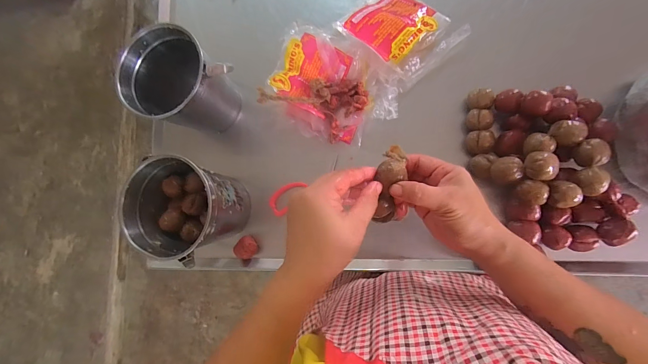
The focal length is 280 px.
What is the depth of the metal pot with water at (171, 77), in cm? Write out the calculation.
Opposite edges: (117, 94), (239, 94)
True span ≈ 19.3 cm
Apparent span = 239 - 117 = 122 px
Distance = focal length × true span / apparent span = 280 × 19.3 / 122 = 44.3 cm
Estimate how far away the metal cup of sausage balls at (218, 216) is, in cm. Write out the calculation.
Opposite edges: (127, 182), (242, 230)
True span ≈ 18.5 cm
Apparent span = √((242 - 127)² + (230 - 182)²) = 125 px
Distance = focal length × true span / apparent span = 280 × 18.5 / 125 = 41.4 cm
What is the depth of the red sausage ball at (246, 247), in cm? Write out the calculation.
Opposite edges: (236, 257), (255, 238)
True span ≈ 4.4 cm
Apparent span = √((255 - 236)² + (257 - 238)²) = 27 px
Distance = focal length × true span / apparent span = 280 × 4.4 / 27 = 45.6 cm
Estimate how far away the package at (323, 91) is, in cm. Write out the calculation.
Opposite edges: (278, 63), (370, 104)
True span ≈ 15.9 cm
Apparent span = √((370 - 278)² + (104 - 63)²) = 101 px
Distance = focal length × true span / apparent span = 280 × 15.9 / 101 = 44.1 cm
